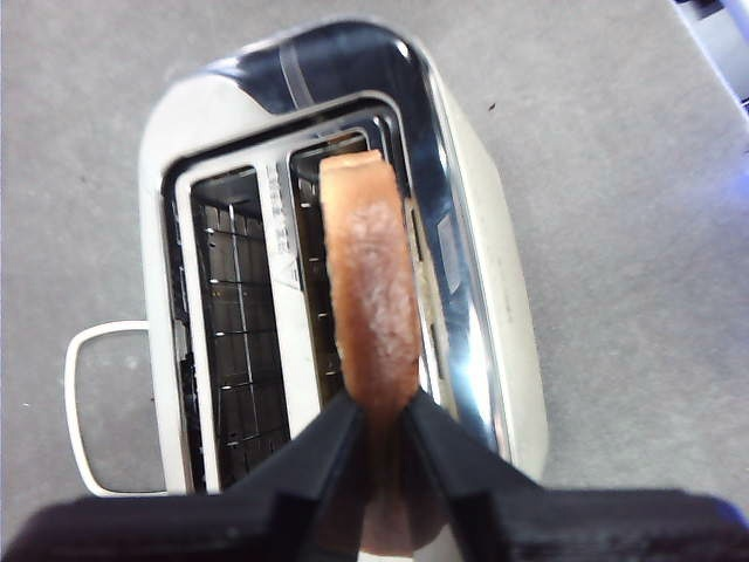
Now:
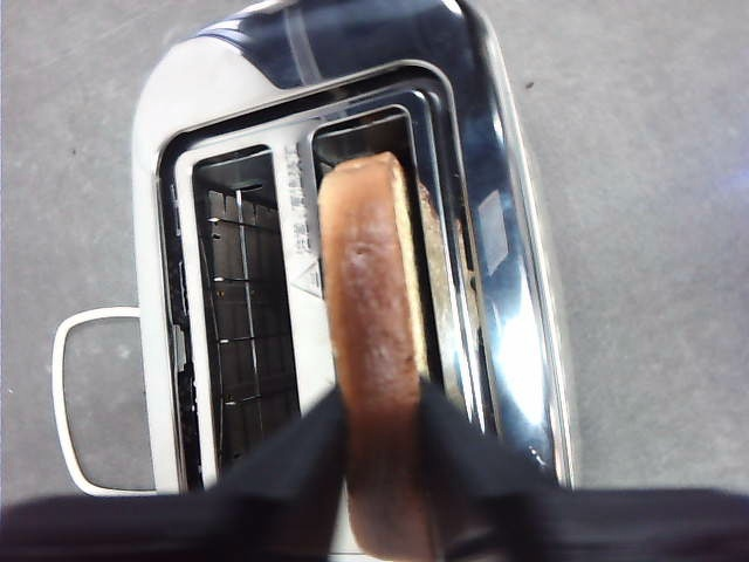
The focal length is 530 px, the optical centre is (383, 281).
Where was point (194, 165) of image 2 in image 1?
[192, 185]
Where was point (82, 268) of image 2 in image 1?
[92, 287]
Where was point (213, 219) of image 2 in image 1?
[209, 230]
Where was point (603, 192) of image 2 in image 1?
[560, 199]
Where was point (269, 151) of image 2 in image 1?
[254, 170]
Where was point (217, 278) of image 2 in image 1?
[213, 280]
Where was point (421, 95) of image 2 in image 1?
[378, 121]
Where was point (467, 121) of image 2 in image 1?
[415, 141]
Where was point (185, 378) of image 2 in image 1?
[187, 370]
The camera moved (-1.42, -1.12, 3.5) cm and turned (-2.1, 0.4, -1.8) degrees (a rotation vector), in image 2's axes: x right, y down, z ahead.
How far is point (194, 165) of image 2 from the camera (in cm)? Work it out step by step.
Match in image 1: (192, 185)
Lens distortion: small
Without the rotation = (192, 185) rotated by (2.1, -0.4, 1.8) degrees = (190, 158)
Shift in y = 158 - 165 = -7 px, too small to triangulate
Depth by eye: about 21.5 cm
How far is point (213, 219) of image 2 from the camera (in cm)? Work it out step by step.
Match in image 1: (209, 230)
Lens distortion: small
Without the rotation = (209, 230) rotated by (2.1, -0.4, 1.8) degrees = (206, 205)
Shift in y = 205 - 219 = -14 px
Pixels from centre = 205 - 281 = -76 px
Depth = (focal length * move down - pixels from centre * move ahead) / shift = (530 * (-1.12) - (-76) * 3.5) / (-14) = (-593.6 - (-266)) / (-14) = -327.6 / (-14) = 23.4 cm
